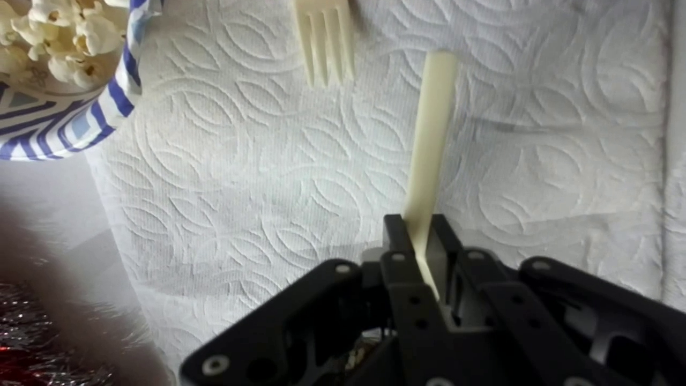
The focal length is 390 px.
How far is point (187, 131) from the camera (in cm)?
19.8
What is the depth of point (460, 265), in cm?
12.6
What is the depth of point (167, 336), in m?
0.239
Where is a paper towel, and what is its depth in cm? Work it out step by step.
Location: (257, 193)
Endpoints: (99, 192), (663, 141)
Span in pixels = √((663 − 99)² + (192 − 141)²) = 566 px
Real span ≈ 27.8 cm
Depth = focal length × real span ÷ span in pixels = 390 × 27.8 ÷ 566 = 19.2 cm
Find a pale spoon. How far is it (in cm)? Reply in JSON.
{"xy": [430, 128], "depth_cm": 14.6}
